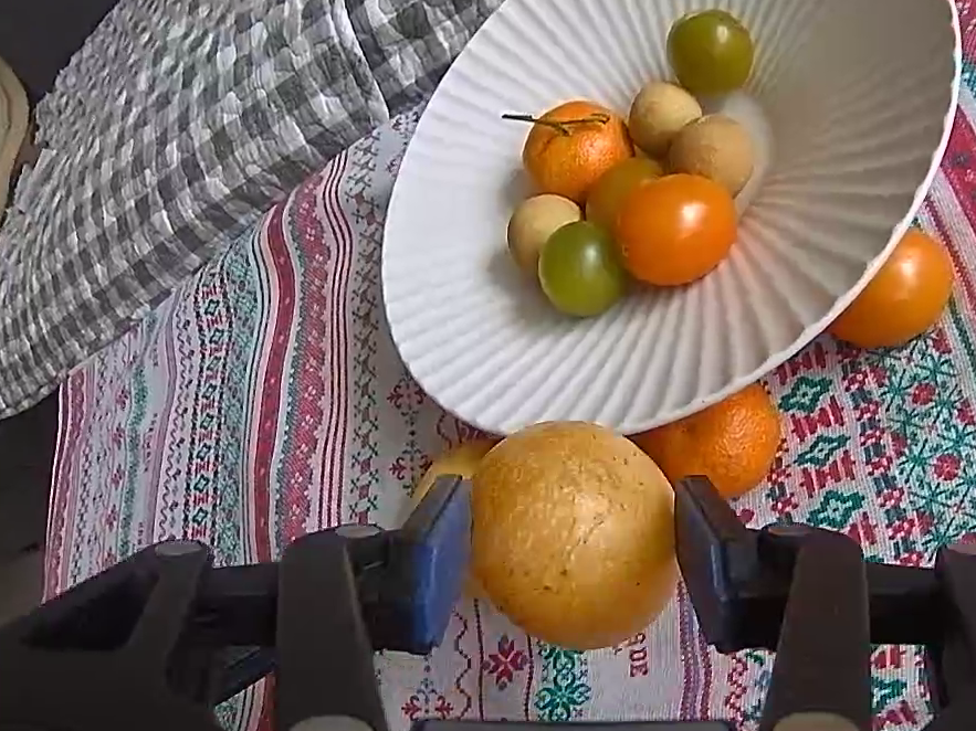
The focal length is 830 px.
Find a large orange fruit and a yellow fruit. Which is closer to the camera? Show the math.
Large orange fruit: pixel (575, 140), depth ≈ 26.6 cm
Yellow fruit: pixel (575, 514), depth ≈ 12.3 cm
Compare the depths: 12.3 < 26.6
Closer to the camera: yellow fruit
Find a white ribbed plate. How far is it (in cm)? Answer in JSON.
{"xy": [845, 0], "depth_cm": 23.2}
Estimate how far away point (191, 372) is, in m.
0.440
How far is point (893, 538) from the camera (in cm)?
18.8
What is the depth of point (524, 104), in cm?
31.1
